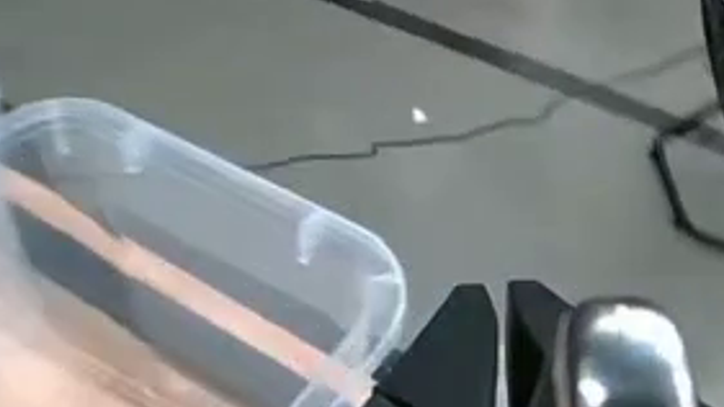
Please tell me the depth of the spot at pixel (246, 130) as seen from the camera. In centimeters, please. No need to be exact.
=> 189 centimeters.
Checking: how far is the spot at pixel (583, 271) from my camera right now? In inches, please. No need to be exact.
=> 61 inches.
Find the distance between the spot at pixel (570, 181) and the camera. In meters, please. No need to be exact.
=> 1.73 meters.
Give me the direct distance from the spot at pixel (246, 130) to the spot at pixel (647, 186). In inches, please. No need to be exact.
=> 35 inches.
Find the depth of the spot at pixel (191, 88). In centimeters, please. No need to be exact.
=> 200 centimeters.
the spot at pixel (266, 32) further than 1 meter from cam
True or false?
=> True.
